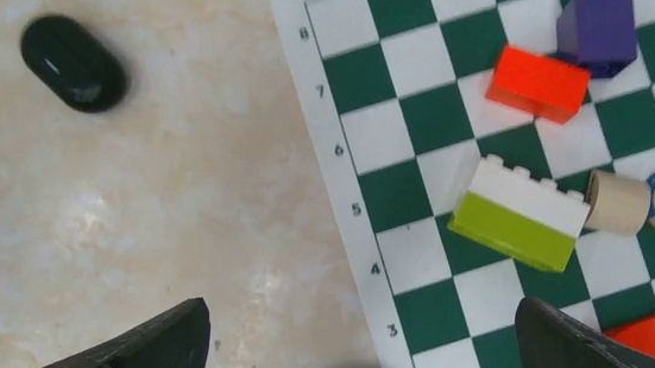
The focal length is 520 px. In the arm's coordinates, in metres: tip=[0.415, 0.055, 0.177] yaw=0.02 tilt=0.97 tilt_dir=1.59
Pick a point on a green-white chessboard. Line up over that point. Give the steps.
Green-white chessboard: at (402, 19)
Going straight down, the gripper lands at: (367, 299)
Error right in the picture ≈ 0.020 m
Error up in the picture ≈ 0.170 m
Picture right, in the arm's axes = (cos(yaw), sin(yaw)) = (cos(0.02), sin(0.02)) = (1.000, 0.020)
Picture up, in the arm's axes = (-sin(yaw), cos(yaw)) = (-0.020, 1.000)
Move = error right * picture right + error up * picture up = 0.020 * (1.000, 0.020) + 0.170 * (-0.020, 1.000) = (0.017, 0.170) m
New position = tip + move = (0.415, 0.055) + (0.017, 0.170) = (0.432, 0.225) m
Distance to move = sqrt(0.017^2 + 0.170^2) = 0.171 m
Lined up to begin with (within 0.02 m)? 0.171 >= 0.02, so no
